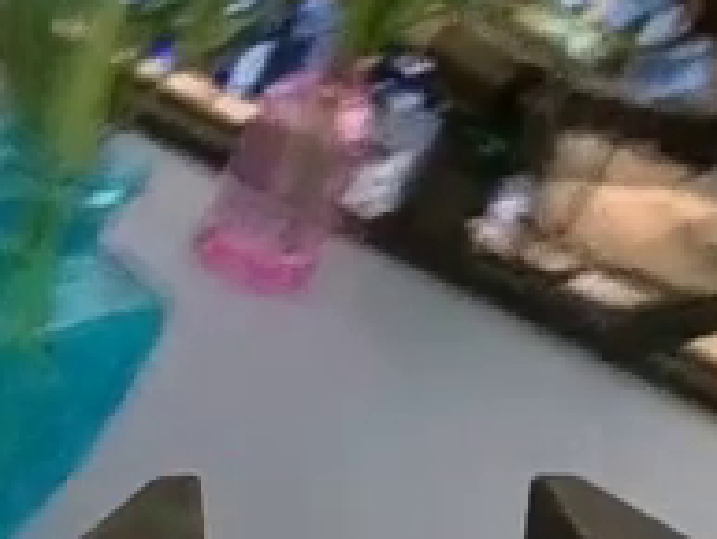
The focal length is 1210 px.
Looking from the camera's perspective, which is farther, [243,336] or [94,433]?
[243,336]

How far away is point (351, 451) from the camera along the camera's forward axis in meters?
0.512

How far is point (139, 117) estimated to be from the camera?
2.481ft

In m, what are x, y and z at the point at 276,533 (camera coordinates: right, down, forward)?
(-0.030, 0.096, 0.431)

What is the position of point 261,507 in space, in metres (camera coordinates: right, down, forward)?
(-0.037, 0.089, 0.443)

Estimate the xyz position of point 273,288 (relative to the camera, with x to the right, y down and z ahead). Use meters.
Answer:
(-0.045, 0.010, 0.614)

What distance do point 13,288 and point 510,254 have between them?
52.2 cm

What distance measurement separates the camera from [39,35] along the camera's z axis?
11.20 inches

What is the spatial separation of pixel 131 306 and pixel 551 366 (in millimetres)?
433

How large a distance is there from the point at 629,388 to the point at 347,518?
32.9cm

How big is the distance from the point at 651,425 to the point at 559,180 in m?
0.160

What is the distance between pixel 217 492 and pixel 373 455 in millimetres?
98

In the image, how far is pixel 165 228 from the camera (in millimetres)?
631

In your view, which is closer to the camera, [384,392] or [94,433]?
[94,433]

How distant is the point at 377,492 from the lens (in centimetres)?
49.3

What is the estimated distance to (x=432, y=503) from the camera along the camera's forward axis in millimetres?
505

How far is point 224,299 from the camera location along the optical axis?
0.590 metres

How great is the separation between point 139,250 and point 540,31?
290mm

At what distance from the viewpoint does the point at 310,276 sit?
0.667 meters

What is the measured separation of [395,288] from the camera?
719mm
